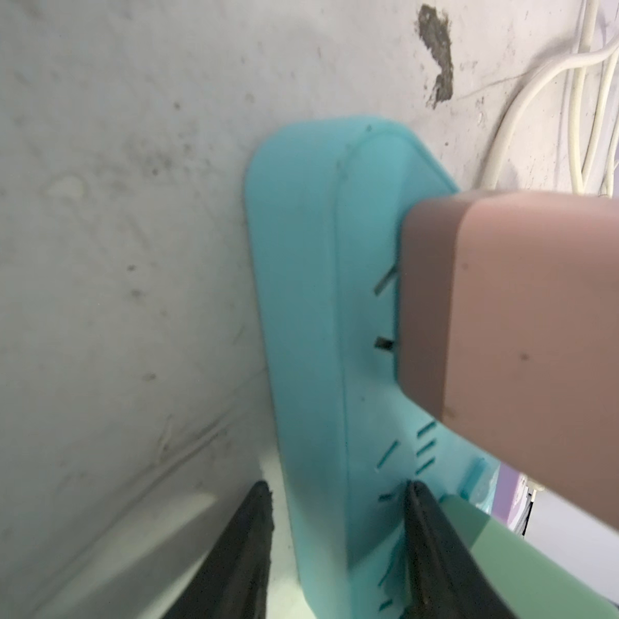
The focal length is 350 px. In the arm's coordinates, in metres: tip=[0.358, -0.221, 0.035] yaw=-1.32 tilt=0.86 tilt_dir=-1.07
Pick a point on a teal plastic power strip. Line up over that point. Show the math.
Teal plastic power strip: pixel (364, 460)
Spot straight below the gripper: (341, 505)
Offset right in the picture ≈ -0.004 m
Offset up in the picture ≈ 0.022 m
Picture right, in the arm's axes = (cos(yaw), sin(yaw)) = (cos(-1.32), sin(-1.32)) = (0.248, -0.969)
Picture up, in the arm's axes = (-sin(yaw), cos(yaw)) = (0.969, 0.248)
Move = offset right × picture right + offset up × picture up = -0.004 × (0.248, -0.969) + 0.022 × (0.969, 0.248) = (0.020, 0.009) m
New position = tip + move = (0.358, -0.221) + (0.020, 0.009) = (0.378, -0.212) m
Distance to move = √(0.020² + 0.009²) = 0.022 m
Already lined up (within 0.02 m)? 0.022 ≥ 0.02, so no
